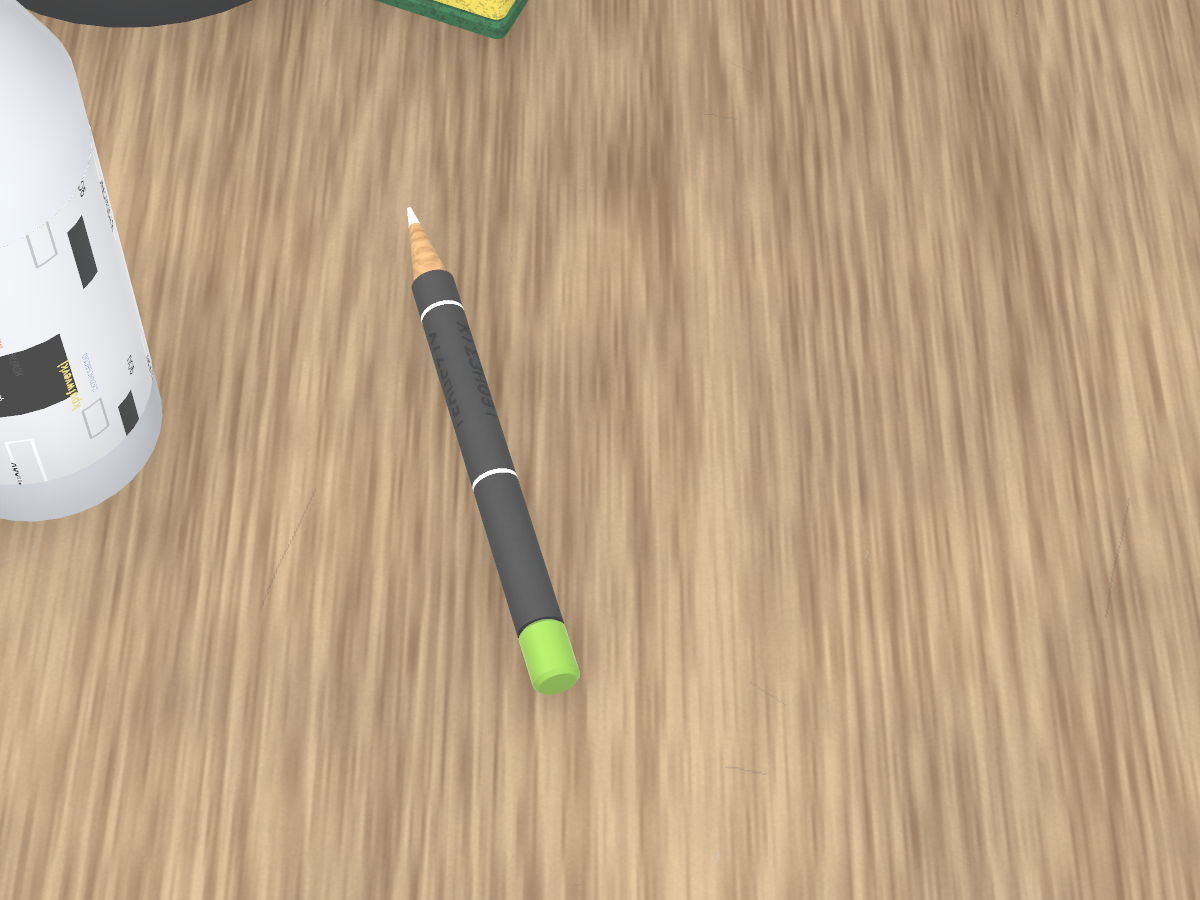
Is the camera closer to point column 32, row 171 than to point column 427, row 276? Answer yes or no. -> Yes.
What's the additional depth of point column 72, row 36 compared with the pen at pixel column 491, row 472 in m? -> Approx. 0.09 m.
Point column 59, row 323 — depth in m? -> Approx. 0.43 m.
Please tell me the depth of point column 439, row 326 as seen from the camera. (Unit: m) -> Approx. 0.49 m.
